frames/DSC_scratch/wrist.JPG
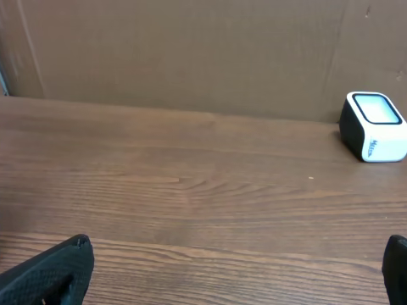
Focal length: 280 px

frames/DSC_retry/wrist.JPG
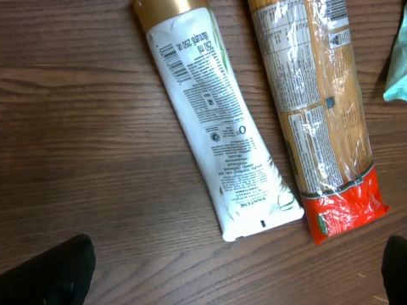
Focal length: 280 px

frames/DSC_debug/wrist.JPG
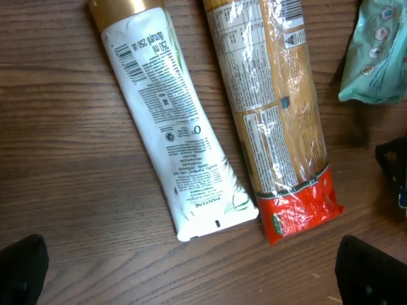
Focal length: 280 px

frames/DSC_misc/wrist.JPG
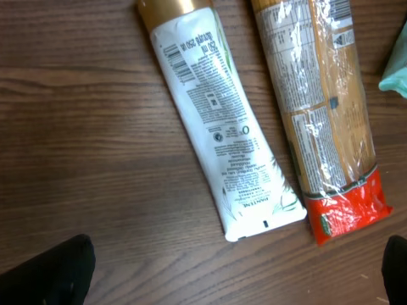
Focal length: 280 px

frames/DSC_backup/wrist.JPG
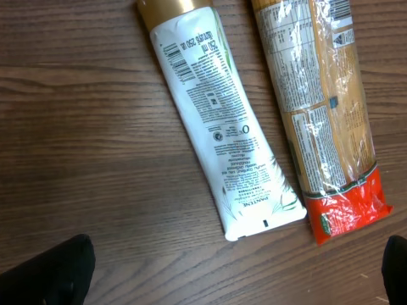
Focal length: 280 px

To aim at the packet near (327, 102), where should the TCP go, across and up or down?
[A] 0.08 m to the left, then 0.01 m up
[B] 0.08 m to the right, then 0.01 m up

B

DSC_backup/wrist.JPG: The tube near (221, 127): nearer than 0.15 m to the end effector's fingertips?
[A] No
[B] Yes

B

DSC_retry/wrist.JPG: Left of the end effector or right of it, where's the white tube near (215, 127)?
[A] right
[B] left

B

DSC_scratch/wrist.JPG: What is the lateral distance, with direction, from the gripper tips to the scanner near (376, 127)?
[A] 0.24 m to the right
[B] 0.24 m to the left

A

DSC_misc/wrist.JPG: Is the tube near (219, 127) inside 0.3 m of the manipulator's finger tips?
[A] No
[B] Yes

B

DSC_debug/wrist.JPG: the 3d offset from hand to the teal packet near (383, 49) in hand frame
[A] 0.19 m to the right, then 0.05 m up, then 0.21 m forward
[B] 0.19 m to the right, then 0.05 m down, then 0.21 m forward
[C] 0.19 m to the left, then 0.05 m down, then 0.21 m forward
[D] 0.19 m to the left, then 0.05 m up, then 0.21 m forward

A

